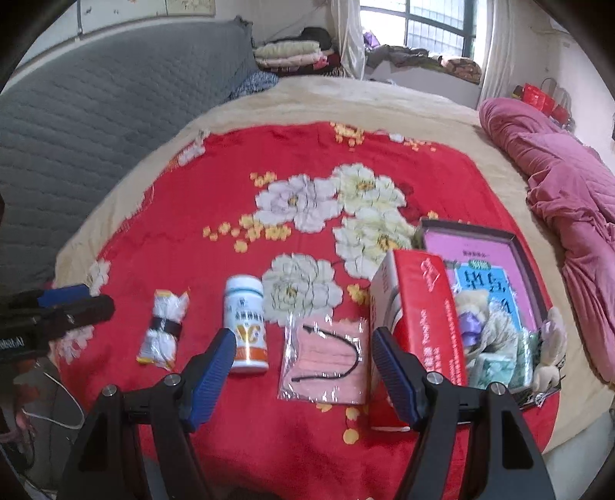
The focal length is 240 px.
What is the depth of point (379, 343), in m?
0.107
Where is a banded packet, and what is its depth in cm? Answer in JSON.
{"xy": [163, 331], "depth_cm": 25.3}
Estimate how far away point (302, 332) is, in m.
0.257
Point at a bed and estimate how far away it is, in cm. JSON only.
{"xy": [308, 100], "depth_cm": 85.7}
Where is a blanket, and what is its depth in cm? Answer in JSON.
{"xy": [185, 239], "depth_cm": 36.8}
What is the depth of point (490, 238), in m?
0.338
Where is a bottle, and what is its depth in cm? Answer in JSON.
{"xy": [248, 327], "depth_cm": 24.2}
